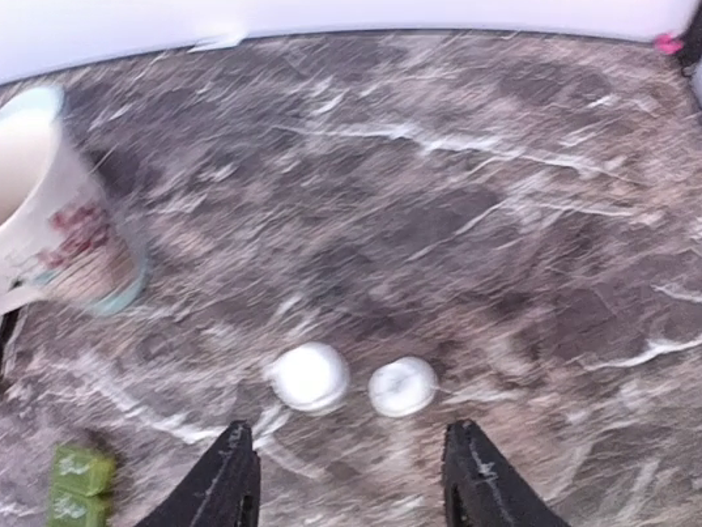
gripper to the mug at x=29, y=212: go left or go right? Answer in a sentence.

With the gripper as reference, the mug at x=29, y=212 sits to the left.

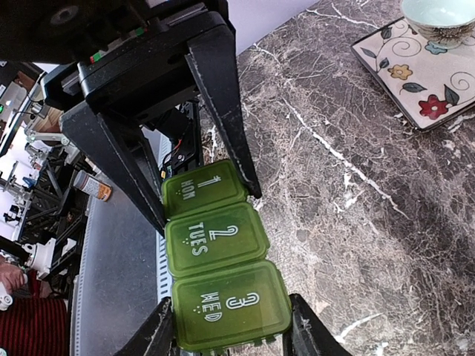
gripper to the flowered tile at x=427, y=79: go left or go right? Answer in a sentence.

With the gripper as reference, the flowered tile at x=427, y=79 sits to the right.

